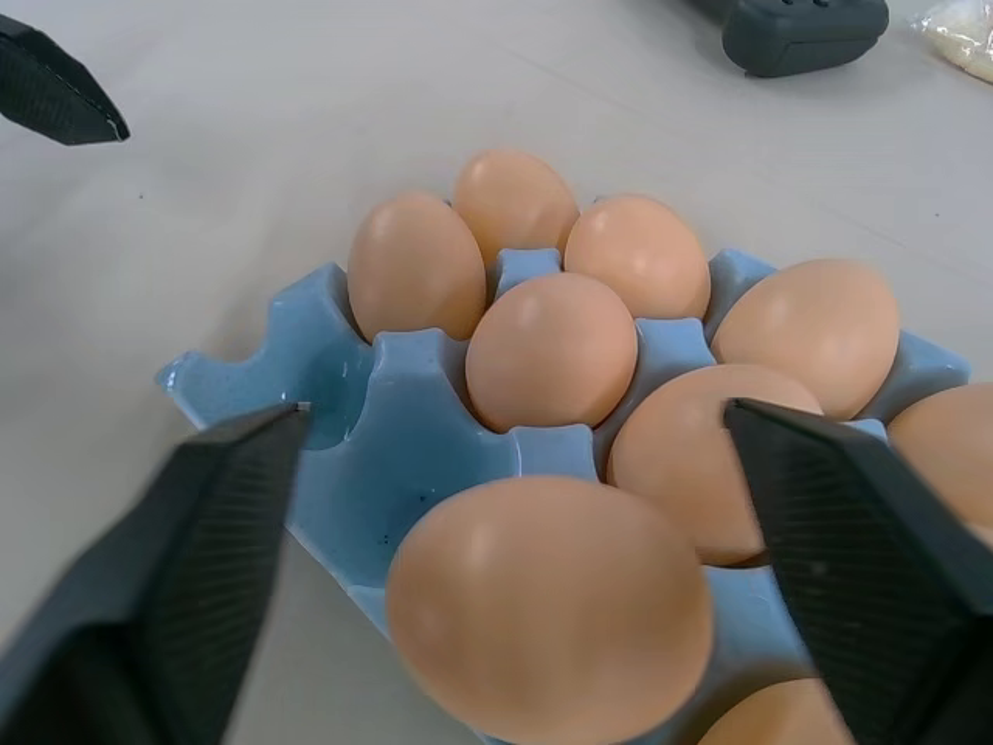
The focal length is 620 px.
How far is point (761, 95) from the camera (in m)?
0.294
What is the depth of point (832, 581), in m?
0.072
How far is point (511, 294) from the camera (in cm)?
15.8
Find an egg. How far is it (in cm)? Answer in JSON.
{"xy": [550, 613], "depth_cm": 8.5}
